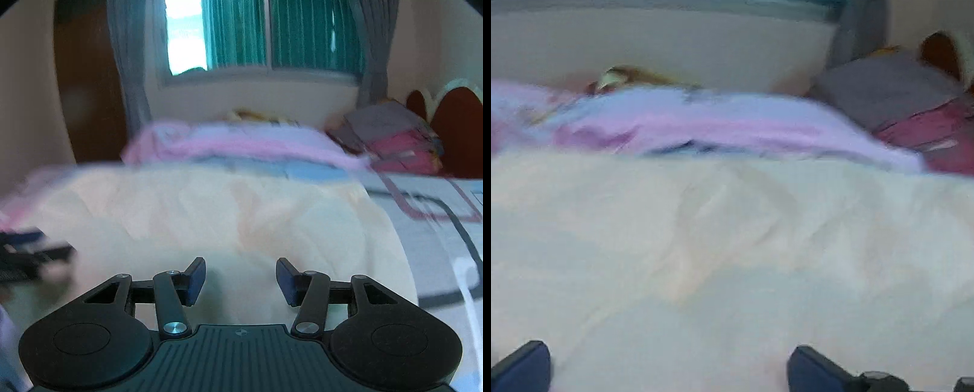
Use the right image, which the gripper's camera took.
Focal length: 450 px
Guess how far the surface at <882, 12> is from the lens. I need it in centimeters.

Around 179.3 cm.

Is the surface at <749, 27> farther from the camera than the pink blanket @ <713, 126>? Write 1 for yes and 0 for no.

1

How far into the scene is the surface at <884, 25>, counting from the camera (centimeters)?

Around 182.1 cm.

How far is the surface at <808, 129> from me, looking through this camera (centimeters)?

Around 69.6 cm.

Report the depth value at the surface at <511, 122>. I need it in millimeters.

Around 798 mm.

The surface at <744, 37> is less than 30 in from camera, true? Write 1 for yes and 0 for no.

0

